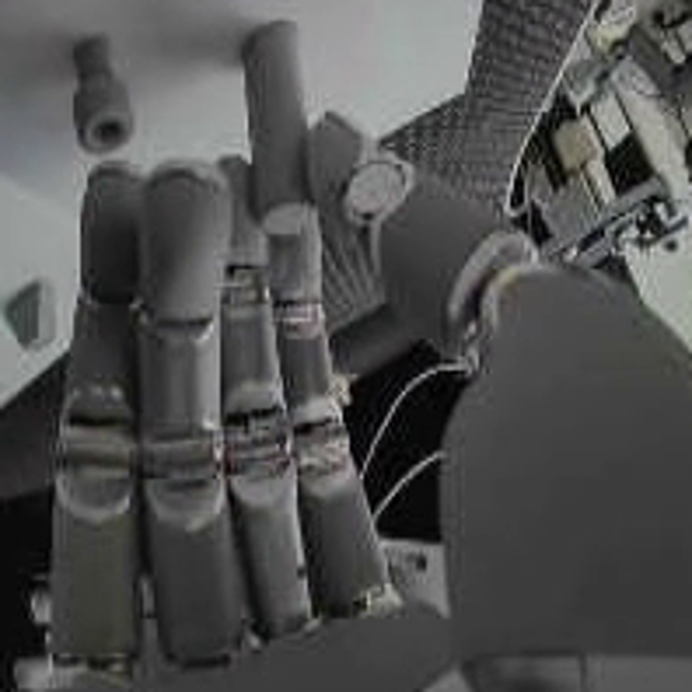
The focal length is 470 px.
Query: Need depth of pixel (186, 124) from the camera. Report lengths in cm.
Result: 13.8
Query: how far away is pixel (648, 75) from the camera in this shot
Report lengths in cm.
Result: 196.4
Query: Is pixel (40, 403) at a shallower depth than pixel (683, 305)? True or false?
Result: true
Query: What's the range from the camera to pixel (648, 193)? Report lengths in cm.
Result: 113.5
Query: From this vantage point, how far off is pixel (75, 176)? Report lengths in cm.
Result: 12.8
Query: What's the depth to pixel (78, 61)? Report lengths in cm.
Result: 9.1
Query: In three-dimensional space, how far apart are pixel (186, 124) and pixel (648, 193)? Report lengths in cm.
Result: 138.3
